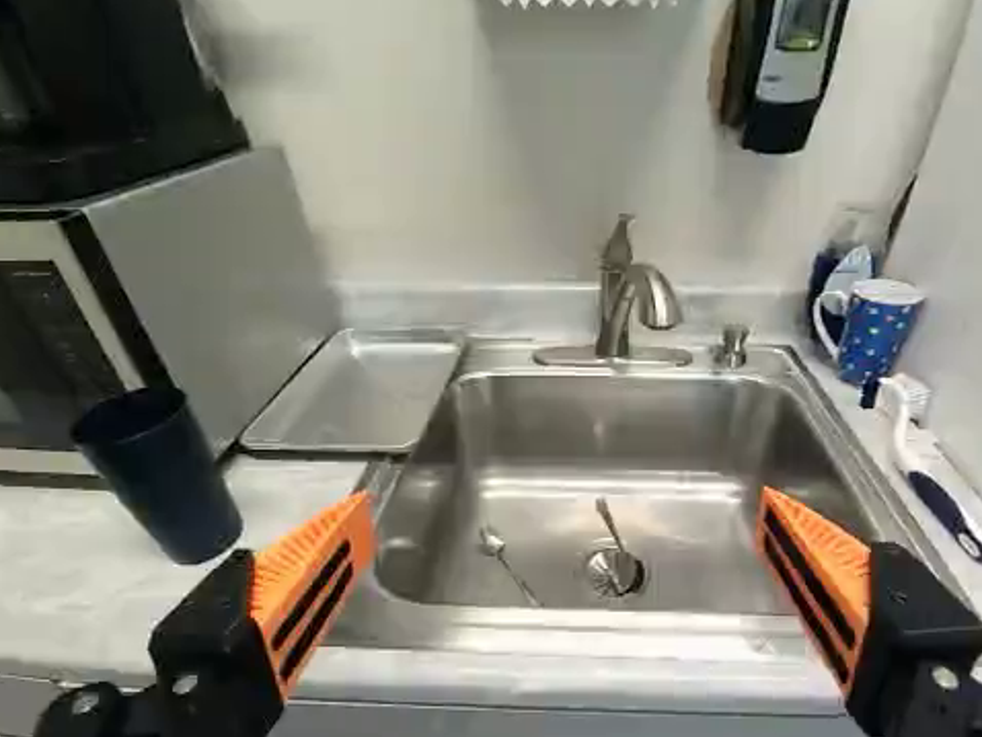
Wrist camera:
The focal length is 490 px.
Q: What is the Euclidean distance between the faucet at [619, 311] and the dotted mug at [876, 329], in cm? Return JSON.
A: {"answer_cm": 33.8}
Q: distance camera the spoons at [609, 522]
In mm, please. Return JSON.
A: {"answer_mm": 754}
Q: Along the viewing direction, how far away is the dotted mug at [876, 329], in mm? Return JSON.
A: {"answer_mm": 640}
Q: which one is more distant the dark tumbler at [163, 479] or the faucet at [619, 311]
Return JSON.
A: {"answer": "faucet"}
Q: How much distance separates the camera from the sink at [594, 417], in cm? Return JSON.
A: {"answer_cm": 75.9}
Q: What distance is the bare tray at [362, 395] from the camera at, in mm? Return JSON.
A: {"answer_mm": 702}
